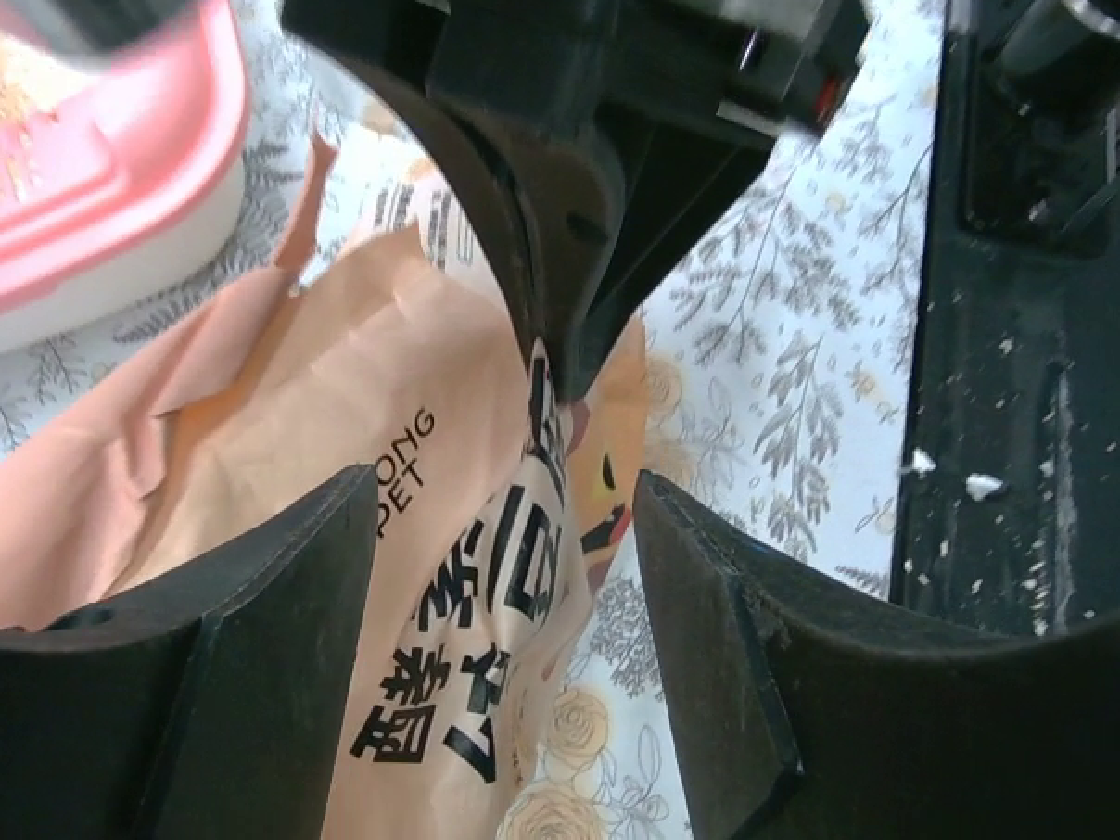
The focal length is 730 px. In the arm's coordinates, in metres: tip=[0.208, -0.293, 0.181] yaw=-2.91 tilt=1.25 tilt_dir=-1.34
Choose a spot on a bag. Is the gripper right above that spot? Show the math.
Bag: at (388, 368)
Spot straight below the gripper: (505, 489)
Gap right in the picture ≈ -0.028 m
Gap up in the picture ≈ 0.033 m
Picture right, in the arm's axes = (cos(yaw), sin(yaw)) = (cos(-2.91), sin(-2.91)) = (-0.973, -0.230)
Picture up, in the arm's axes = (-sin(yaw), cos(yaw)) = (0.230, -0.973)
Move = gap right · picture right + gap up · picture up = -0.028 · (-0.973, -0.230) + 0.033 · (0.230, -0.973) = (0.035, -0.026) m
New position = tip + move = (0.208, -0.293) + (0.035, -0.026) = (0.243, -0.319) m
Distance to move = √(0.035² + (-0.026)²) = 0.044 m
Lined up (within 0.02 m)? 0.044 ≥ 0.02, so no
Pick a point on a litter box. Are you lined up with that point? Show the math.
Litter box: at (75, 210)
Spot straight below the gripper: (505, 489)
Gap right in the picture ≈ -0.154 m
Gap up in the picture ≈ 0.118 m
Picture right, in the arm's axes = (cos(yaw), sin(yaw)) = (cos(-2.91), sin(-2.91)) = (-0.973, -0.230)
Picture up, in the arm's axes = (-sin(yaw), cos(yaw)) = (0.230, -0.973)
Move = gap right · picture right + gap up · picture up = -0.154 · (-0.973, -0.230) + 0.118 · (0.230, -0.973) = (0.177, -0.079) m
New position = tip + move = (0.208, -0.293) + (0.177, -0.079) = (0.385, -0.372) m
Distance to move = √(0.177² + (-0.079)²) = 0.194 m
Lined up (within 0.02 m)? 0.194 ≥ 0.02, so no
